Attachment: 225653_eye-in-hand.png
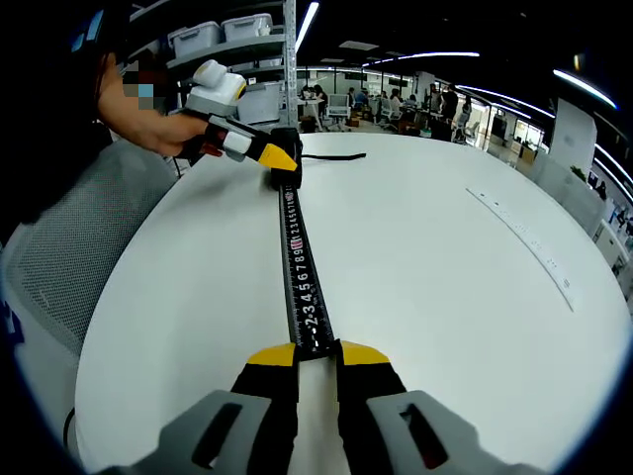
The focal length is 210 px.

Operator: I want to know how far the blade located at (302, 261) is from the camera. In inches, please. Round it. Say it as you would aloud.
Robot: seven inches
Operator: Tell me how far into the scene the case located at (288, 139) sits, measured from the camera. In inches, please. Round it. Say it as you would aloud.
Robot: ten inches
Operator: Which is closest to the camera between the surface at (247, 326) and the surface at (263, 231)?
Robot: the surface at (247, 326)
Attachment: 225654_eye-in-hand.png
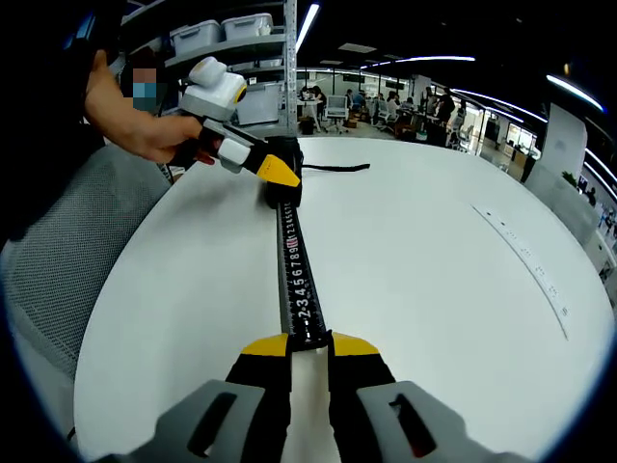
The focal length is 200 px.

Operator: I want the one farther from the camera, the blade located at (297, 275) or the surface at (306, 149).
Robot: the surface at (306, 149)
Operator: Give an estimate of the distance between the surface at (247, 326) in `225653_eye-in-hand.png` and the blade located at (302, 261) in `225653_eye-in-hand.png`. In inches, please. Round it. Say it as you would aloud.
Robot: three inches
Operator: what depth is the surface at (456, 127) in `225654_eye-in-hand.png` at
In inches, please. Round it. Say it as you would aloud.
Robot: one hundred forty-three inches
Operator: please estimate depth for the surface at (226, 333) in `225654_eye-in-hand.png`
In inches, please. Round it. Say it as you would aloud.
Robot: five inches
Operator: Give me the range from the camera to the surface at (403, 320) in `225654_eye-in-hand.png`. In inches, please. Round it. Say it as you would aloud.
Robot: six inches
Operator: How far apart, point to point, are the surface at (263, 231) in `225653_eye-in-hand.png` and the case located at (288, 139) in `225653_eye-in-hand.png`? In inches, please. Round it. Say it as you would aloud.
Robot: five inches
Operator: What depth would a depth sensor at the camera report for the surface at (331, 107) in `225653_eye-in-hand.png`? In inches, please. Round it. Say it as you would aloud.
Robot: one hundred thirty-five inches
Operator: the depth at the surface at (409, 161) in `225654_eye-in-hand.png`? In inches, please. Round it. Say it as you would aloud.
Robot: seventeen inches
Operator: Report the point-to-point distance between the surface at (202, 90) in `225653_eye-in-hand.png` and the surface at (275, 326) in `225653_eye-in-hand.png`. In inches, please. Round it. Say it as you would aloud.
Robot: eleven inches
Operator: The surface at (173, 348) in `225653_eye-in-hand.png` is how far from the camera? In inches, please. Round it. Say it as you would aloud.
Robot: five inches
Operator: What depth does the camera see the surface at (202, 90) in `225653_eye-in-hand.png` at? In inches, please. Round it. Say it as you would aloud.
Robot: seven inches
